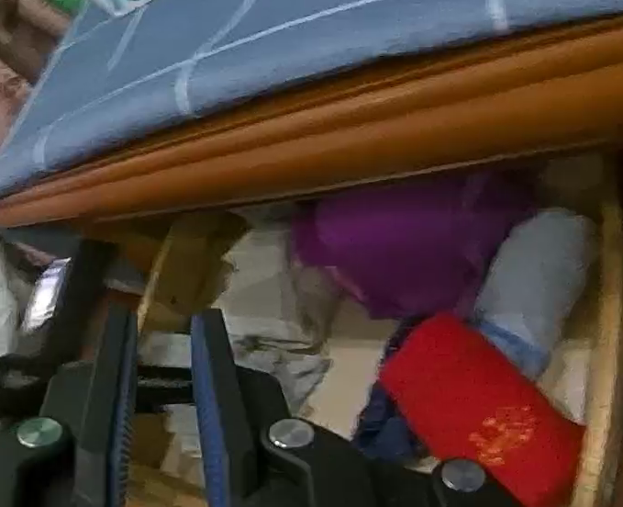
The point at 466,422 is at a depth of 27.0 cm.
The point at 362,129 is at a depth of 18.6 cm.
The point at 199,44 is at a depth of 25.3 cm.
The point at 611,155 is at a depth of 27.5 cm.
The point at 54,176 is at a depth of 30.0 cm.
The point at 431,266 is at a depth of 35.5 cm.
